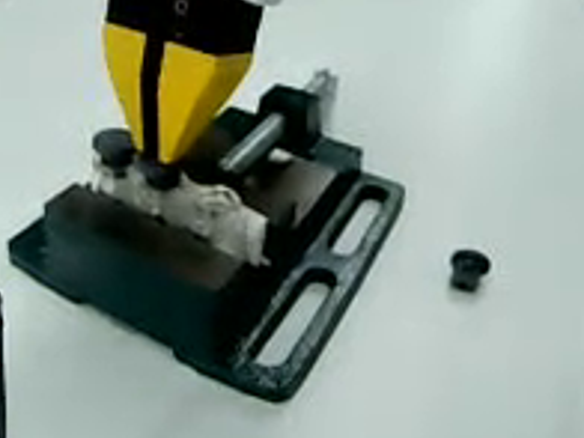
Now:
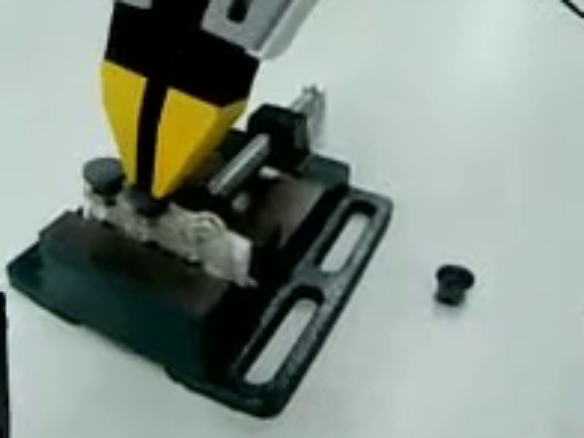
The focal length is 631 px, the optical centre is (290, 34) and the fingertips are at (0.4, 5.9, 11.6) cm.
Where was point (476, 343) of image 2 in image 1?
[491, 330]
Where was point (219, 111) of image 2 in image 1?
[216, 63]
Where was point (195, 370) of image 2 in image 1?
[204, 352]
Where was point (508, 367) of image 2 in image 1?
[520, 358]
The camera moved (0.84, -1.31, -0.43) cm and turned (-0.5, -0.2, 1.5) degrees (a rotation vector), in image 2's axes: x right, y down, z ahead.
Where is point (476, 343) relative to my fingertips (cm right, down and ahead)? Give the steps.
In image 1: (491, 330)
Lens distortion: too large to triangulate
Depth by eye ≈ 24.2 cm
Right of the camera ≈ 8.1 cm
Down from the camera ≈ 13.4 cm
Offset = (right, down, depth) − fingertips = (8.1, 13.4, 24.2) − (0.4, 5.9, 11.6) = (7.7, 7.5, 12.6) cm
Would closing now pinch that exact spot? no
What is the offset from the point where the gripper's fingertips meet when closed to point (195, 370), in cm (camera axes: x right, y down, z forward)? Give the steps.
In image 1: (204, 352)
Lens distortion: too large to triangulate
Depth by eye ≈ 20.8 cm
Right of the camera ≈ -3.5 cm
Down from the camera ≈ 12.5 cm
Offset = (right, down, depth) − fingertips = (-3.5, 12.5, 20.8) − (0.4, 5.9, 11.6) = (-3.9, 6.6, 9.2) cm
Would closing now pinch that exact spot? no
